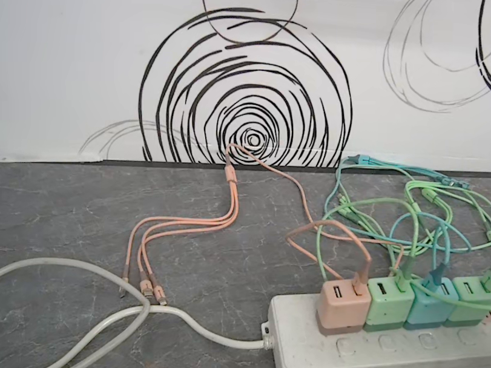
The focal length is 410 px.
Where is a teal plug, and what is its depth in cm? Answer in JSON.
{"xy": [430, 311], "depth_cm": 37.3}
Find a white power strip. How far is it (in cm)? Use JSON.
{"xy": [317, 359], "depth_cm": 35.9}
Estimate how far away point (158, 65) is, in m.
0.544
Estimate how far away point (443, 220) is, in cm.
56.8
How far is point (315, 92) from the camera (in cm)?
59.5
